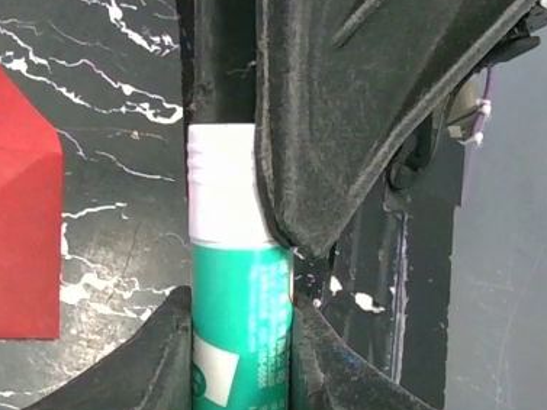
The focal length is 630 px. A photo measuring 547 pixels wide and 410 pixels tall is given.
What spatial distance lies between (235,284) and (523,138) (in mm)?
599

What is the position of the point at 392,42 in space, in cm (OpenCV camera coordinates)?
(2.1, -2.9, 11.5)

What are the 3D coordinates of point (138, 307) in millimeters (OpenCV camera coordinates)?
(-82, 63, 377)

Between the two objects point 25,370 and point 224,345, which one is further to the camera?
point 25,370

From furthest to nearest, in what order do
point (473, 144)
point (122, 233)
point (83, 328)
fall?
point (473, 144) > point (122, 233) > point (83, 328)

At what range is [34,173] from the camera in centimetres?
36.3

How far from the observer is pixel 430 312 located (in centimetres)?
50.7

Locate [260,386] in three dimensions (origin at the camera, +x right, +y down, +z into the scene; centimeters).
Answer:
(-0.2, 3.4, 11.6)

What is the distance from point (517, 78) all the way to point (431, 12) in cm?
60.3

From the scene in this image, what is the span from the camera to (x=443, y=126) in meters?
0.58

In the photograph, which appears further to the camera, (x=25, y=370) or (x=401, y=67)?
(x=25, y=370)

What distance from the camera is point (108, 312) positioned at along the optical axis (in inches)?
14.38

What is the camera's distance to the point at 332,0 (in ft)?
0.34

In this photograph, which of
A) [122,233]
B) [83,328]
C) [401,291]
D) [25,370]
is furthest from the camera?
[401,291]

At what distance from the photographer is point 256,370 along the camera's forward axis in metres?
0.12

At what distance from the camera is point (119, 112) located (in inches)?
16.03

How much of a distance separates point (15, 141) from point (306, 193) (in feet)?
0.99

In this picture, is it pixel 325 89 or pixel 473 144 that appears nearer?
pixel 325 89

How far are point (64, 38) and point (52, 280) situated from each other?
0.16m

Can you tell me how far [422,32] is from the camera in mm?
120

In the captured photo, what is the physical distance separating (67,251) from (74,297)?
0.03 meters

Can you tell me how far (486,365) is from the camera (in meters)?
0.53
